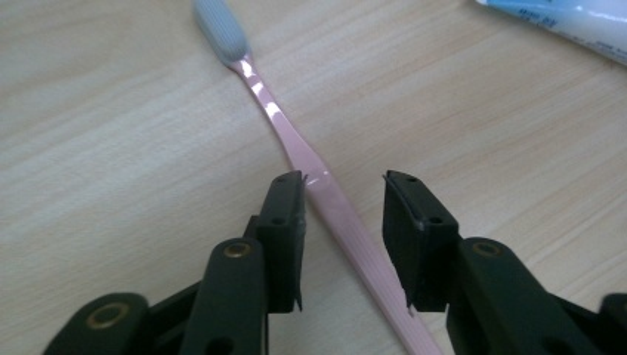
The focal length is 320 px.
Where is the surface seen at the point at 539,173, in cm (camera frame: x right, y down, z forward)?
(10.9, -0.2, 15.4)

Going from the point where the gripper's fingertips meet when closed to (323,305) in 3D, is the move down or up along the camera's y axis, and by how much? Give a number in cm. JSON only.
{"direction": "down", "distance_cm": 4.6}

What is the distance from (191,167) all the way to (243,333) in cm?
8.8

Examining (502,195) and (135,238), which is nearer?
(135,238)

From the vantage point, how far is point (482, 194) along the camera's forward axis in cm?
14.8

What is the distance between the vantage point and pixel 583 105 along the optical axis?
0.521 feet

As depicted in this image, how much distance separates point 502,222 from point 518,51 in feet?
0.268

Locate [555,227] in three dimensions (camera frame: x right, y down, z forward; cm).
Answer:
(11.8, 2.4, 15.6)

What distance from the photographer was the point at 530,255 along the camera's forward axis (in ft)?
0.502

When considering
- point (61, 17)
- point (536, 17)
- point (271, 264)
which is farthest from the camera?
point (536, 17)

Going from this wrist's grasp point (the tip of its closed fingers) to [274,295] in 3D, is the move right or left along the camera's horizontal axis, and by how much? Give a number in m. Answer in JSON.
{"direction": "left", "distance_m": 0.018}

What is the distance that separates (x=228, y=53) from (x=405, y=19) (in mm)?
78

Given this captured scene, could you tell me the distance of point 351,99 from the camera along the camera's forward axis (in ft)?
0.444

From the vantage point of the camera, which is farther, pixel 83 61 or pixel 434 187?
pixel 434 187

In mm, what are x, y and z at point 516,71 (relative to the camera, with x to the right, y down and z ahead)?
(96, -50, 151)

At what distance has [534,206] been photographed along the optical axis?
0.154 metres

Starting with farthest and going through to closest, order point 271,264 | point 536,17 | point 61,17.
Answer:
point 536,17, point 61,17, point 271,264

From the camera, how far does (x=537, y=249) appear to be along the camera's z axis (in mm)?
154

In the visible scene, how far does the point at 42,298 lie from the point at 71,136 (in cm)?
5.9

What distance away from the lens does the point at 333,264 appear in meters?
0.135

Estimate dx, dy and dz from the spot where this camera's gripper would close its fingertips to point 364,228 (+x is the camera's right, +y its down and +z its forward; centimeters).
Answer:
(1.2, 1.4, 2.4)

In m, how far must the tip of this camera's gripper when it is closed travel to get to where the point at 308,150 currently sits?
0.029

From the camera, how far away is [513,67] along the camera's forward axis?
0.494ft

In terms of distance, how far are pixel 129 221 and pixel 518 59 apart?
0.184 metres

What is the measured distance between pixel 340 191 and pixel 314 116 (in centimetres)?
3.3

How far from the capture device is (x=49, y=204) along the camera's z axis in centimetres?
11.4
